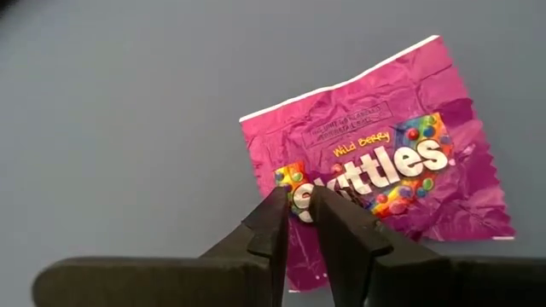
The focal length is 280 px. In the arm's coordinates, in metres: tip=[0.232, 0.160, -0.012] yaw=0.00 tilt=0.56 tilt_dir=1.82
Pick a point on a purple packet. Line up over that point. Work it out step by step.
Purple packet: at (376, 184)
Where the gripper would land: (300, 204)
Offset right in the image: about 0.027 m
Offset up in the image: about 0.006 m
Image right, in the arm's axes = (cos(yaw), sin(yaw)) = (cos(0.00), sin(0.00)) = (1.000, 0.000)
Image up, in the arm's axes = (-sin(yaw), cos(yaw)) = (0.000, 1.000)
Move = offset right * image right + offset up * image up = 0.027 * (1.000, 0.000) + 0.006 * (0.000, 1.000) = (0.027, 0.006) m
New position = tip + move = (0.232, 0.160) + (0.027, 0.006) = (0.259, 0.166) m
Distance to move = sqrt(0.027^2 + 0.006^2) = 0.028 m
Lined up before the move (within 0.02 m)? 0.028 >= 0.02, so no
